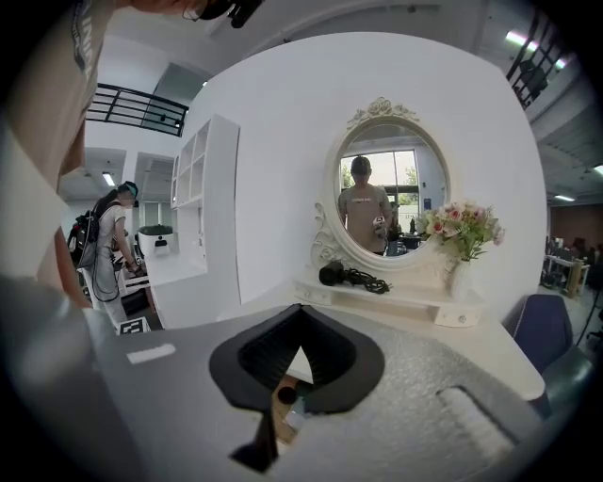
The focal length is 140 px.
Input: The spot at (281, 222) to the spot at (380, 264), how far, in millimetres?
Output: Best guess: 523 mm.
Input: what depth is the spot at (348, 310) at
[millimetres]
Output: It's 489 mm away.
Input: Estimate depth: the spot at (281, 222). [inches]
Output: Maybe 30.2 in.
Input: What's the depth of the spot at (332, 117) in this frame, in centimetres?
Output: About 55.5 cm.
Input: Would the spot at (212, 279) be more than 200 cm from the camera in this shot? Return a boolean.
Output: false
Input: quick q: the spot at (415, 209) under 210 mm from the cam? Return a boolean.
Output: false
